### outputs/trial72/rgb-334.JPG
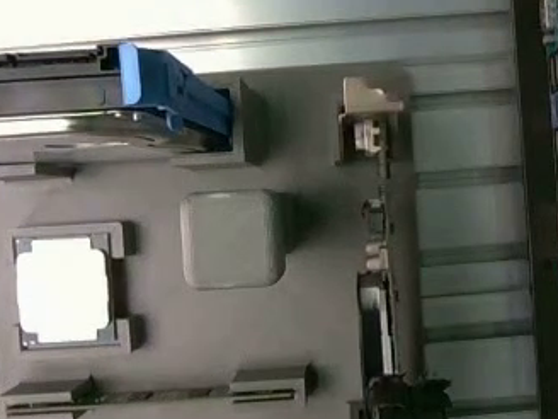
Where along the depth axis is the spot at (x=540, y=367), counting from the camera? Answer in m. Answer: 0.317
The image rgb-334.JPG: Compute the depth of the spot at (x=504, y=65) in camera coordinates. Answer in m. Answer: 0.329
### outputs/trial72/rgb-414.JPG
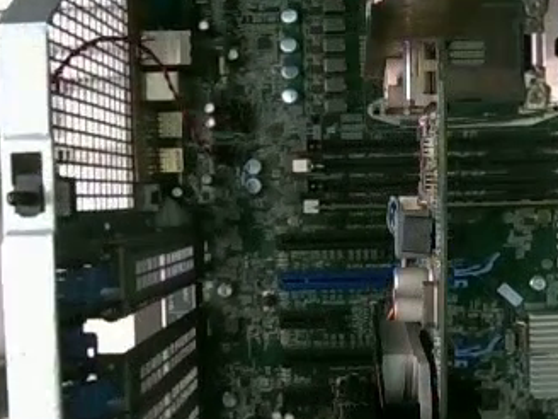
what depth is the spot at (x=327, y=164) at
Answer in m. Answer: 0.348
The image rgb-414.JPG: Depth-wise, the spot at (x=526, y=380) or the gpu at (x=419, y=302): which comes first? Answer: gpu at (x=419, y=302)
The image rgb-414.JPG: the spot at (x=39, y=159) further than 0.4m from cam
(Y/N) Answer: N
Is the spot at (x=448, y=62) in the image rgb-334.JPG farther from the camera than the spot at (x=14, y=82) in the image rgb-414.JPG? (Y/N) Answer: Y
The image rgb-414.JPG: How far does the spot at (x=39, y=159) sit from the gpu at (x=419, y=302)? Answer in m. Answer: 0.130
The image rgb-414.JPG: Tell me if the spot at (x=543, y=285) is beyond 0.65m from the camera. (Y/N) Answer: N
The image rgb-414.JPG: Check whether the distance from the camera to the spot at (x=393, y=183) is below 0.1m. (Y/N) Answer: N
